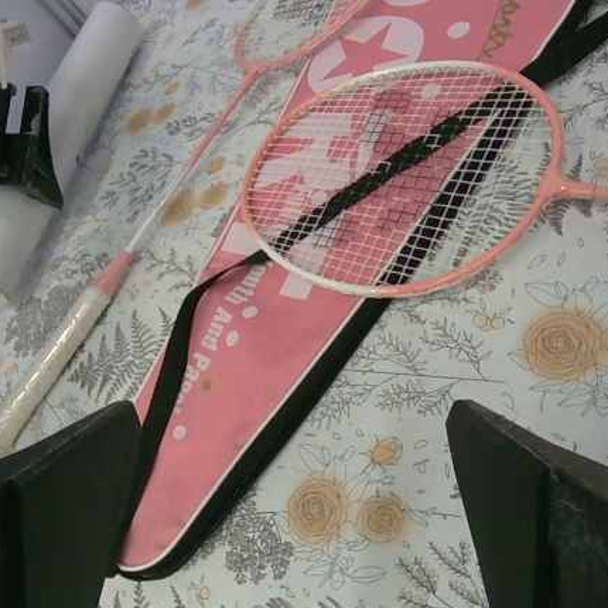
<question>Would a move to the left bring the gripper in line with the pink cover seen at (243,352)? (Y/N)</question>
<answer>Y</answer>
<question>How far forward along the gripper's pointing direction does the handle seen at (9,420) sit relative to the gripper's fingertips?</question>
<answer>182 mm</answer>
<question>From the fingertips, how far forward (along the gripper axis) is the pink cover?</question>
<answer>170 mm</answer>
<question>In the photo, does the handle seen at (9,420) appear to the left of the hand? (Y/N)</question>
<answer>Y</answer>
